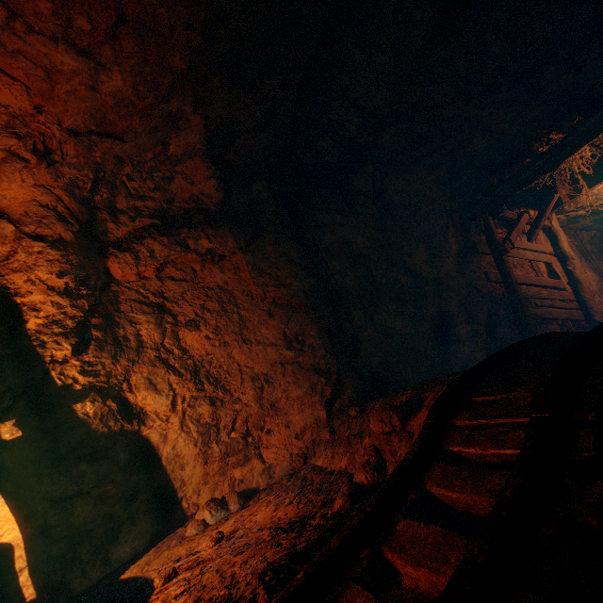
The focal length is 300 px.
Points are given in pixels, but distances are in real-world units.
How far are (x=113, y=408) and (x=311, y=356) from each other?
2.47m

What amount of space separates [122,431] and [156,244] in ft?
7.89

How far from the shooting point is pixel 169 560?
279 centimetres

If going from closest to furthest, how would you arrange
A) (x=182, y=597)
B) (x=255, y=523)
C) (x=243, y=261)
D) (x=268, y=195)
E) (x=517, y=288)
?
1. (x=182, y=597)
2. (x=255, y=523)
3. (x=243, y=261)
4. (x=268, y=195)
5. (x=517, y=288)

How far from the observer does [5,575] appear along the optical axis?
9.48 ft

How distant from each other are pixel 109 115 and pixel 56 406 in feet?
10.6

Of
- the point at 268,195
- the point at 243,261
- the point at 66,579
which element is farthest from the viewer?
the point at 268,195

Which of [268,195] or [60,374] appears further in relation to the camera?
[268,195]

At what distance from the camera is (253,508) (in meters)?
3.10

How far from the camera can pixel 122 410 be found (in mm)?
3520

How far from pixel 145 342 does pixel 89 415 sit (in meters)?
0.96

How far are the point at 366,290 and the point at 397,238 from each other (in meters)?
1.69

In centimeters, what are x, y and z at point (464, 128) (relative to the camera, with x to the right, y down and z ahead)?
(307, -325, 566)

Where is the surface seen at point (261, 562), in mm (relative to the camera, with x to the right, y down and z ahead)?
(-250, 1627, 1883)

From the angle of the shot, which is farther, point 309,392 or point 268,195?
point 268,195

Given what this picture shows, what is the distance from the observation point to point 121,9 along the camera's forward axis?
265 centimetres

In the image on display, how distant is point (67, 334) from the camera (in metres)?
3.35

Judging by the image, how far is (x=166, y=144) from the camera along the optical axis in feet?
13.4

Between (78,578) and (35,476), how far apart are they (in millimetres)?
1074

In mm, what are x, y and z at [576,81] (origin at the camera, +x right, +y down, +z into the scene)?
(4501, -3606, 4941)

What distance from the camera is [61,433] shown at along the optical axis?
10.4ft

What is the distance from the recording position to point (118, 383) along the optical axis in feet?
11.6
